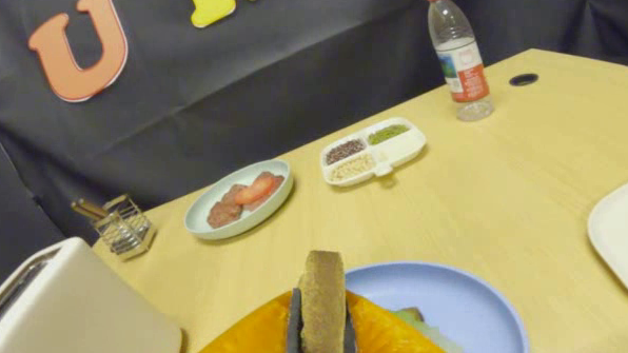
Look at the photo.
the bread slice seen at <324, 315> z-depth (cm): 11.2
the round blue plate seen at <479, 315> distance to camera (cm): 19.0
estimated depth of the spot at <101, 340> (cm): 19.6
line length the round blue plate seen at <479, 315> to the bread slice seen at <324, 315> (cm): 14.1
